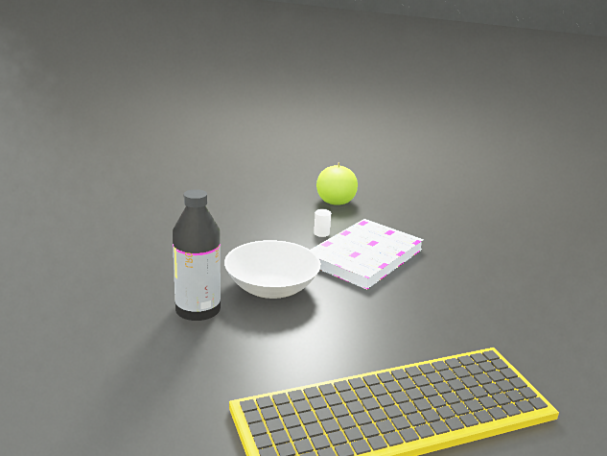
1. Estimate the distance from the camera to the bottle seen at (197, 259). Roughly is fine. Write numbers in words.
eighty-five centimetres
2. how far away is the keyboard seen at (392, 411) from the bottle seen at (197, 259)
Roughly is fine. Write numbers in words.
thirty-two centimetres
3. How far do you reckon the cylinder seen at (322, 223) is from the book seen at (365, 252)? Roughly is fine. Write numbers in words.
eleven centimetres
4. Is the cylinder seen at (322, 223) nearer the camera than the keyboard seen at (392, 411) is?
nope
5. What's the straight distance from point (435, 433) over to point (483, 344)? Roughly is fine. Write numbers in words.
twenty-two centimetres
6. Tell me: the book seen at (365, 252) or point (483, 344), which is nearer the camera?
point (483, 344)
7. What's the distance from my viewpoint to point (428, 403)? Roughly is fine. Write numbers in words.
seventy-four centimetres
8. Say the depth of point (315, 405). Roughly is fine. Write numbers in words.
seventy-two centimetres
